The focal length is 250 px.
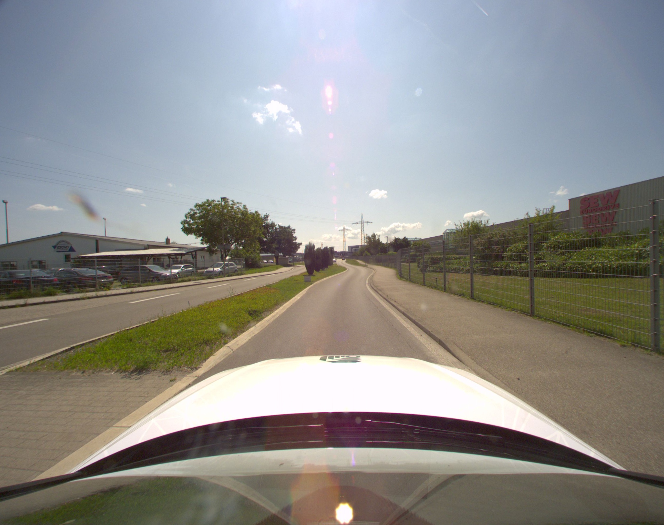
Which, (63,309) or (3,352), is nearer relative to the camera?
(3,352)

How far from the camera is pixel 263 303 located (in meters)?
8.39

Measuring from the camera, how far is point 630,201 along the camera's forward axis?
4114 centimetres

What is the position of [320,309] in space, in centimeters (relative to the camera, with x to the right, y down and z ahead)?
(-52, 151, 791)

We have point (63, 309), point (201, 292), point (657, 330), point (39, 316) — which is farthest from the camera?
point (201, 292)

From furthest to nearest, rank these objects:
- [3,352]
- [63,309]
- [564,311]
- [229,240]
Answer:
[229,240], [63,309], [564,311], [3,352]

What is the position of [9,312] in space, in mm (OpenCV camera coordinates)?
(-11797, 1814, 8952)

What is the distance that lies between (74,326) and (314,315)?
20.1 ft

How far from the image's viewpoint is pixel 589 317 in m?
4.67

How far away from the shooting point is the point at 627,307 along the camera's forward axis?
17.9ft

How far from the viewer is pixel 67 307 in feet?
31.7

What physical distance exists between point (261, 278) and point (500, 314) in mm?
21519

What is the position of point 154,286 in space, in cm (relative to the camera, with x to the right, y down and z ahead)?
(-1263, 171, 1718)

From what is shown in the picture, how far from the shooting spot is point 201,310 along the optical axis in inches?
285

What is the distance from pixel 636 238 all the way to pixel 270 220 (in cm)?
5782

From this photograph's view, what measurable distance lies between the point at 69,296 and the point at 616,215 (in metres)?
70.0

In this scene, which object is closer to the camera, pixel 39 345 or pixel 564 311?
pixel 39 345

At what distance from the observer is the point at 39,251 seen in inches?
1329

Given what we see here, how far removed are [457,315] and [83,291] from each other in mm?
19287

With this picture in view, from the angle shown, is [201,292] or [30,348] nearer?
[30,348]

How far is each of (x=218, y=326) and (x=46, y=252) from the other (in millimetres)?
46641

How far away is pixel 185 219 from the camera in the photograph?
3623 cm

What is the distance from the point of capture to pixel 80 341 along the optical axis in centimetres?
462
